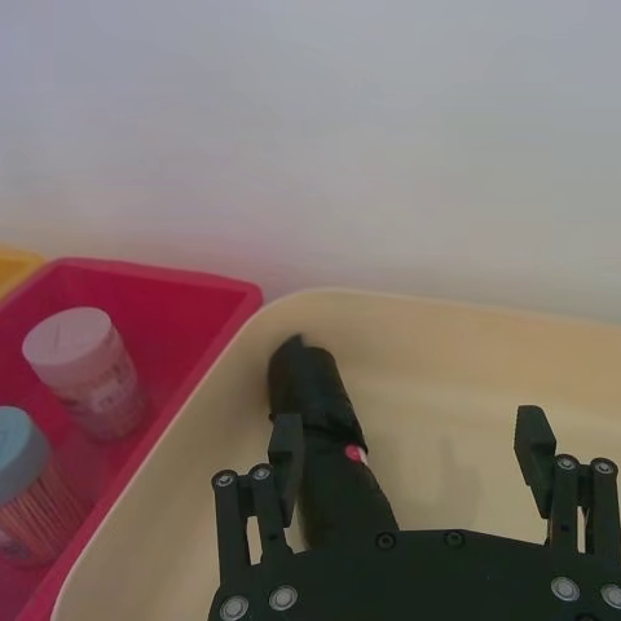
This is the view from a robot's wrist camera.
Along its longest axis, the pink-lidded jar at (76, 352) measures 8.8 centimeters.
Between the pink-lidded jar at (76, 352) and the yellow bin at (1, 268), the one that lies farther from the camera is the yellow bin.
